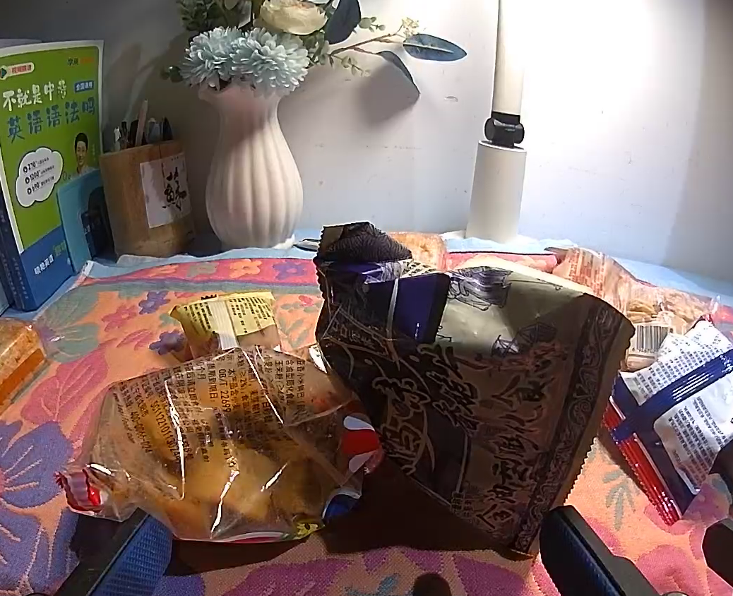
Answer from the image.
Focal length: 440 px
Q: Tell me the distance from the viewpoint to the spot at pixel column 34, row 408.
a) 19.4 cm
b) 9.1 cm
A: a
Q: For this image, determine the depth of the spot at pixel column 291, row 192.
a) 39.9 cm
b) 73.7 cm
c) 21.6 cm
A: a
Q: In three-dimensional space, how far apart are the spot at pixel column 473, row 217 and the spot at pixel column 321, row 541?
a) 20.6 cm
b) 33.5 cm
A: b
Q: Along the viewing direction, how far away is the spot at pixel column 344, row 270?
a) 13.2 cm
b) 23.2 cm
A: a
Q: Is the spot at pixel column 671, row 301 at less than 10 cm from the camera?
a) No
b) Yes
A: a
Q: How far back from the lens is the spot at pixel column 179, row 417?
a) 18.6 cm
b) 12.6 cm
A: b
